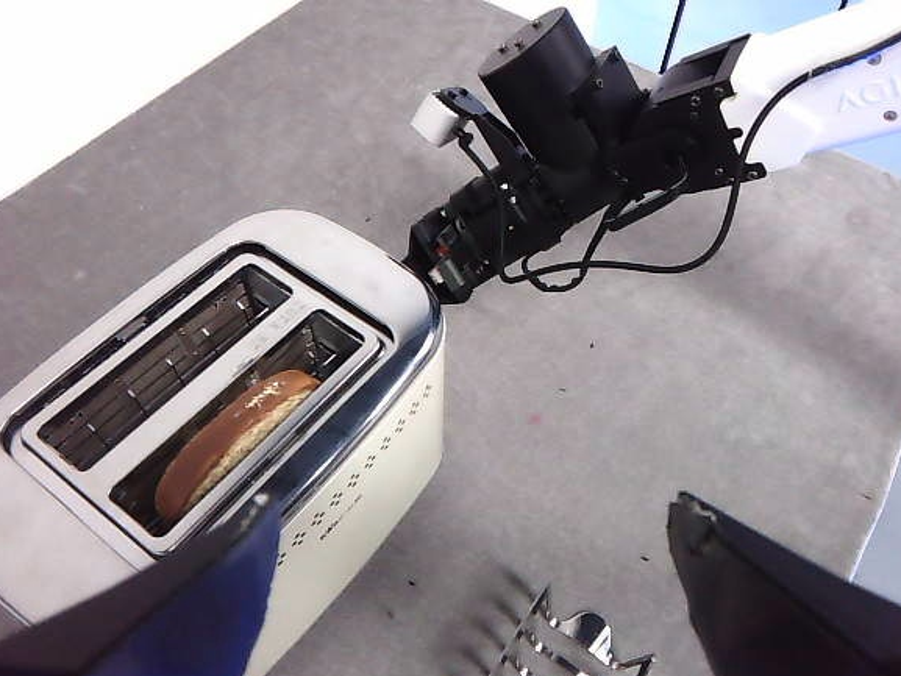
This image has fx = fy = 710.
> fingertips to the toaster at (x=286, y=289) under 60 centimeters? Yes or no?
yes
